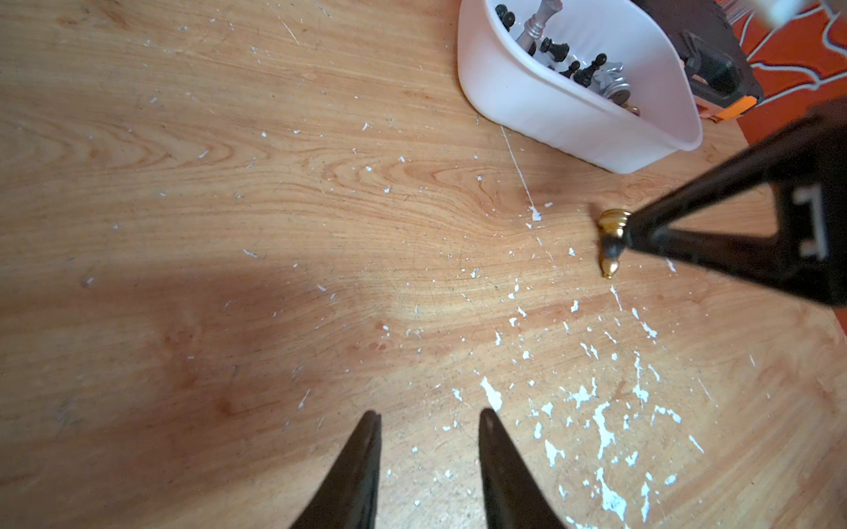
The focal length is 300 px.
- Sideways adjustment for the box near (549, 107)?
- Just about 9.5 centimeters right.
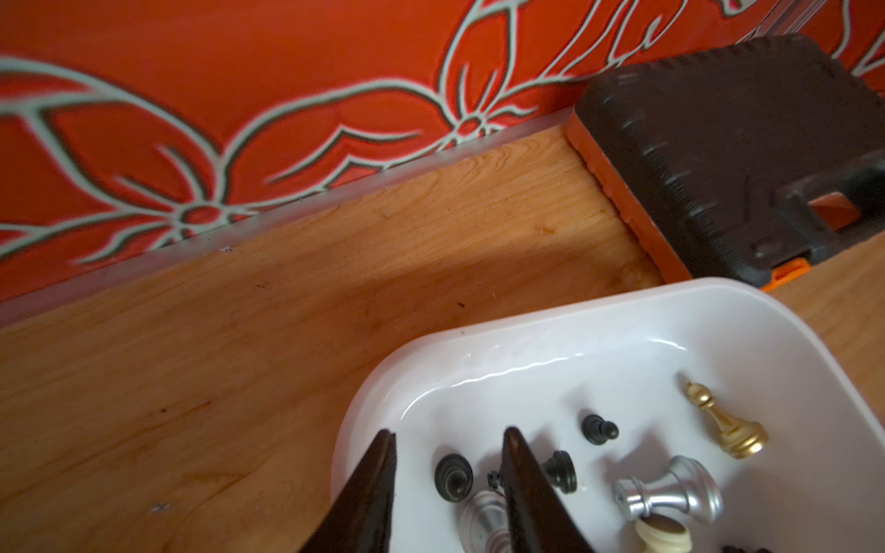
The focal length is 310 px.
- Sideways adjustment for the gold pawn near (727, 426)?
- Just about 16.7 centimeters right.
